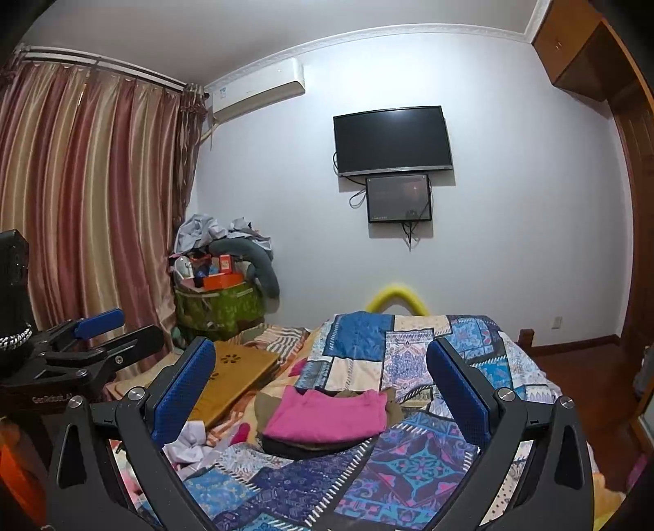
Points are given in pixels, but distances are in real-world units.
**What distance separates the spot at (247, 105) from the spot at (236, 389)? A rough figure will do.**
The distance is about 2.1 m.

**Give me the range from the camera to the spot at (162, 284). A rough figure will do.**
I'd estimate 1.7 m.

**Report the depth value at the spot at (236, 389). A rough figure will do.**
It's 0.7 m away.

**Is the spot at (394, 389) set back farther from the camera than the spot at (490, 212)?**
no

